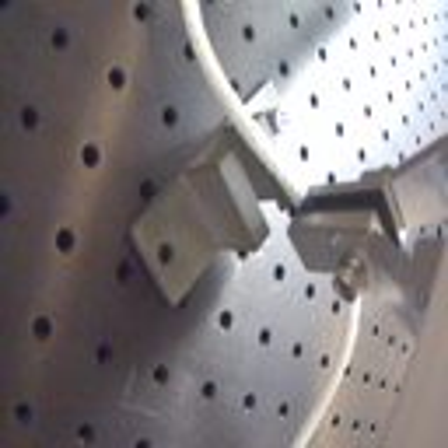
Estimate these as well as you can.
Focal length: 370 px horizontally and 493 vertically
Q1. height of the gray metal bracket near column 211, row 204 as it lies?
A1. 2.9cm

